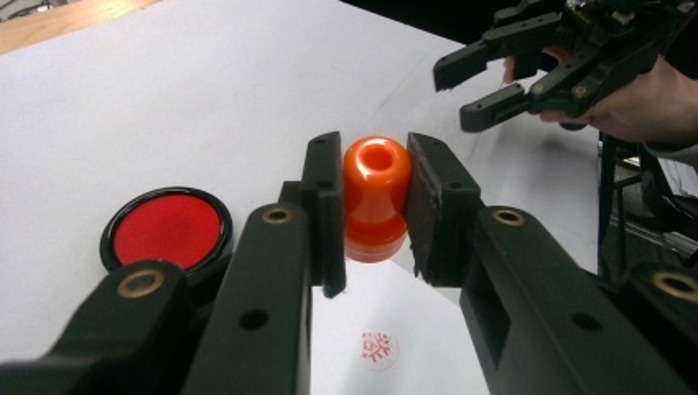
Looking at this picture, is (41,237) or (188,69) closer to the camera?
(41,237)

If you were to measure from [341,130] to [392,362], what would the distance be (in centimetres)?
18.7

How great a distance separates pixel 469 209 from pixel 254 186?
19.0 centimetres

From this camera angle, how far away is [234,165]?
0.844ft

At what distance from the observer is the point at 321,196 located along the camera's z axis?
79mm

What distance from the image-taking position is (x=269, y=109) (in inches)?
12.06

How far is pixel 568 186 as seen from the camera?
29.7 centimetres

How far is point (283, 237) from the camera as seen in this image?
0.227 feet

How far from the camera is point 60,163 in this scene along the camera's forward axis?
0.235m

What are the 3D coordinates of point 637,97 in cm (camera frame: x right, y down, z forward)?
(19.0, -6.6, 23.4)

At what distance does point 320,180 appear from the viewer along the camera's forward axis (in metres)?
0.084

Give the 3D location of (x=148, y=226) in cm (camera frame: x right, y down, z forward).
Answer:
(-11.3, 1.6, 20.1)

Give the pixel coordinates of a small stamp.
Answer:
(376,198)

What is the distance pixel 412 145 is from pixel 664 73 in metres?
0.235

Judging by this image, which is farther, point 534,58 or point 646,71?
point 534,58

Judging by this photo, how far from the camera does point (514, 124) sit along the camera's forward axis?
348 millimetres

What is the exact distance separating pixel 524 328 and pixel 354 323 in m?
0.147

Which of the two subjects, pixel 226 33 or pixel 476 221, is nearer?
pixel 476 221
